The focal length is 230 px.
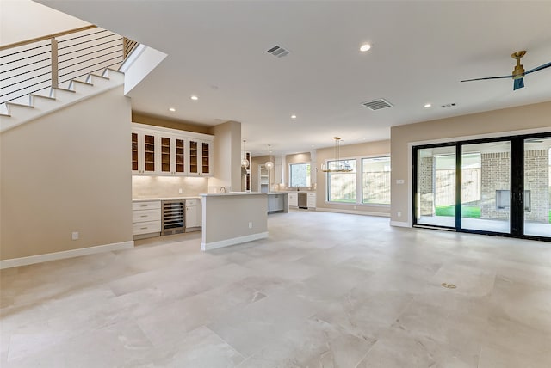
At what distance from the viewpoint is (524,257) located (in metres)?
4.02

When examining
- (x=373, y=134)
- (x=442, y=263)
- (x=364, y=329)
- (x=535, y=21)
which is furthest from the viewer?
(x=373, y=134)

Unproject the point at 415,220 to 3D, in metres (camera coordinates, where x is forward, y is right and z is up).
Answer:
(6.84, 4.11, -1.07)

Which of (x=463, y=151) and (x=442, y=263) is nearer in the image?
(x=442, y=263)

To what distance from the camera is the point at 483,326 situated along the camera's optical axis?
209cm

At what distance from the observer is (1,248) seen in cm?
359

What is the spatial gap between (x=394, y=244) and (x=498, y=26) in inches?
150

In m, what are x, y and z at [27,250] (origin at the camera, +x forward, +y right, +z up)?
(3.78, -4.02, -1.08)

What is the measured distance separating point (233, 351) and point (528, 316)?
2780mm

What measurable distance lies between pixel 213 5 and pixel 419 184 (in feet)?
22.4

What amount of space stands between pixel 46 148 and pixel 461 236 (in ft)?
28.5

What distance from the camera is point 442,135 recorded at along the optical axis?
6285 millimetres

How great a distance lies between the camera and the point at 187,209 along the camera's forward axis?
6160mm

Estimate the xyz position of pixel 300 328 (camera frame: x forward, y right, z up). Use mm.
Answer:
(2049, 216, -1267)

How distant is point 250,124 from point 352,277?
498cm

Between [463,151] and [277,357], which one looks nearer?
[277,357]

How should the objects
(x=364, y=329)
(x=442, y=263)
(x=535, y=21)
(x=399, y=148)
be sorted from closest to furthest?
(x=364, y=329) < (x=535, y=21) < (x=442, y=263) < (x=399, y=148)

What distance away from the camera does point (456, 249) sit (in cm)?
450

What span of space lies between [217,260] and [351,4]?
12.6ft

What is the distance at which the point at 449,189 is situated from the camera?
6.24 metres

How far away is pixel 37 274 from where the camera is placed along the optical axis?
3303 millimetres

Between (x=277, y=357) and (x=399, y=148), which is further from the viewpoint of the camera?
(x=399, y=148)

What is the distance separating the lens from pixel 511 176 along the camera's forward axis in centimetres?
538
